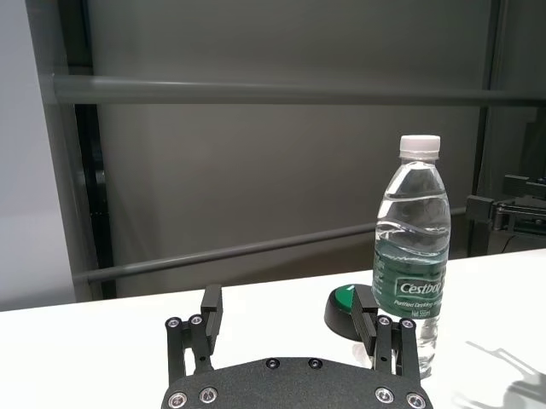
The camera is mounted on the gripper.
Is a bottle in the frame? Yes.
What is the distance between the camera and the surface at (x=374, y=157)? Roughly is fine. Roughly 41 in.
